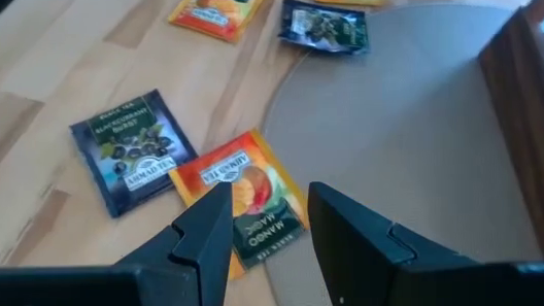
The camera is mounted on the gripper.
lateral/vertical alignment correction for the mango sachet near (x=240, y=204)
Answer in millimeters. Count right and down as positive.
-13, +53

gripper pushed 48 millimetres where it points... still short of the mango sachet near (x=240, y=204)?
yes

